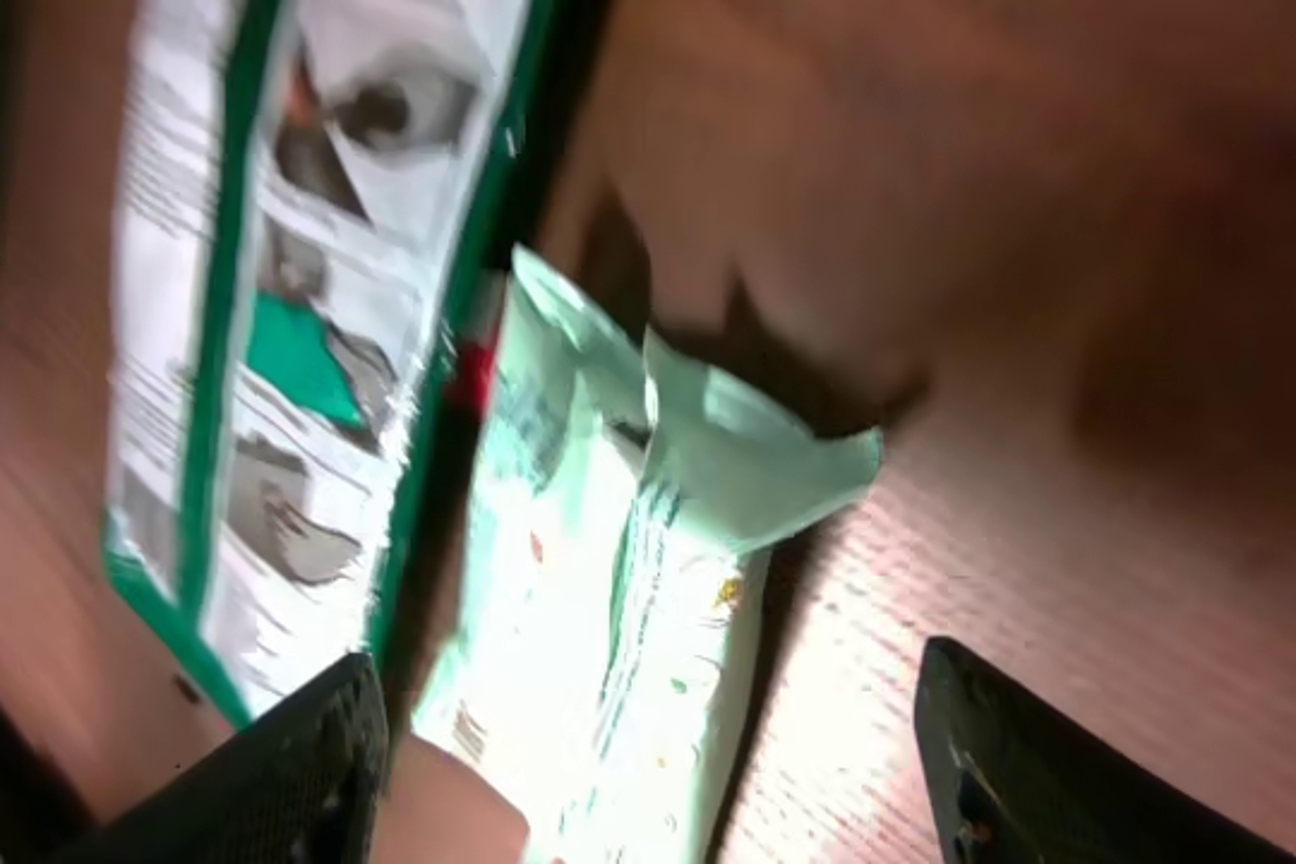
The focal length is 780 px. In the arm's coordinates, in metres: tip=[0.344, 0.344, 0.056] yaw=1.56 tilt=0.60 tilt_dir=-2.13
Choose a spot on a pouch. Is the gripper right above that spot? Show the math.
Pouch: at (620, 627)
Spot straight below the gripper: (742, 623)
Gap right in the picture ≈ -0.023 m
Gap up in the picture ≈ -0.005 m
Picture right, in the arm's axes = (cos(yaw), sin(yaw)) = (cos(1.56), sin(1.56)) = (0.011, 1.000)
Picture up, in the arm's axes = (-sin(yaw), cos(yaw)) = (-1.000, 0.011)
Move = gap right * picture right + gap up * picture up = -0.023 * (0.011, 1.000) + (-0.005) * (-1.000, 0.011) = (0.005, -0.023) m
Goal = tip + move = (0.344, 0.344) + (0.005, -0.023) = (0.349, 0.321) m
Distance to move = sqrt(0.005^2 + (-0.023)^2) = 0.024 m
Lined up (within 0.02 m)? 0.024 >= 0.02, so no
